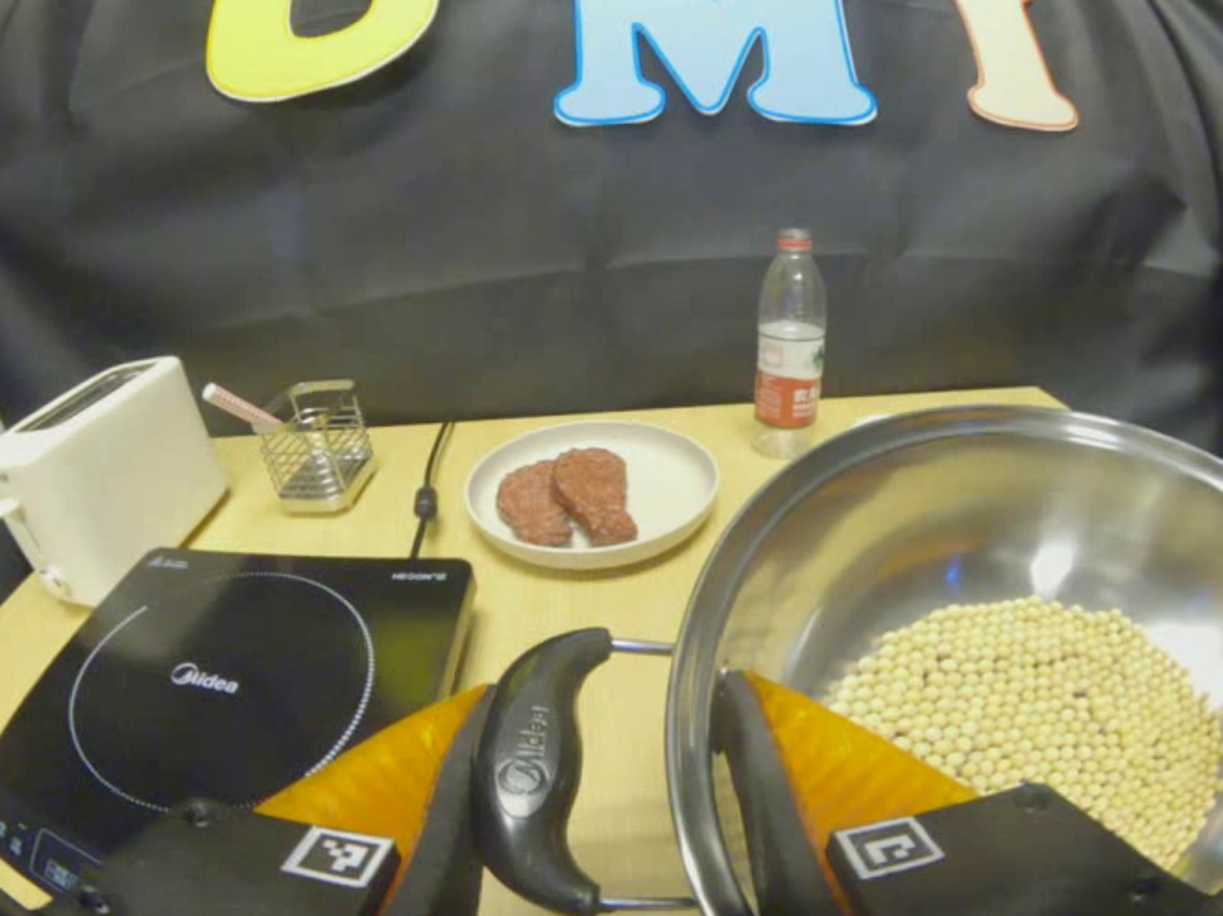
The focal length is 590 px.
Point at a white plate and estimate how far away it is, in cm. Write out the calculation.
Location: (671, 470)
Opposite edges: (464, 495), (715, 495)
Size in pixels = 715 - 464 = 251 px
Physical size ≈ 20.8 cm
Distance = focal length · physical size / size in pixels = 590 · 20.8 / 251 = 48.9 cm
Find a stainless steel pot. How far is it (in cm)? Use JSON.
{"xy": [959, 501], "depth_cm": 20.5}
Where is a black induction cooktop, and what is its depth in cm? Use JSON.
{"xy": [244, 658], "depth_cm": 26.0}
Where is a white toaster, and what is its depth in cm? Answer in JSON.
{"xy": [106, 479], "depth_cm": 36.1}
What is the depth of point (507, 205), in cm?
56.4
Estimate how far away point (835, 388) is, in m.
0.638
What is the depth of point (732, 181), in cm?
54.6
